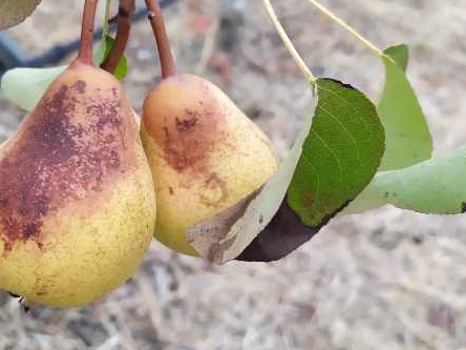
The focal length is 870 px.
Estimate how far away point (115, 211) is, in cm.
25.1
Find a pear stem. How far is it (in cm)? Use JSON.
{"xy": [92, 6], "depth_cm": 26.4}
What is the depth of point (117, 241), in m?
0.25
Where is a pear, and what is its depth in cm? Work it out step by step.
Location: (65, 196)
Edge pixels: (34, 301), (105, 71)
Size in pixels = sqrt((105 - 34)^2 + (301 - 71)^2) = 241 px
Physical size: about 7.0 cm
Depth = focal length * physical size / size in pixels = 870 * 7.0 / 241 = 25.3 cm
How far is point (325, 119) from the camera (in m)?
0.24
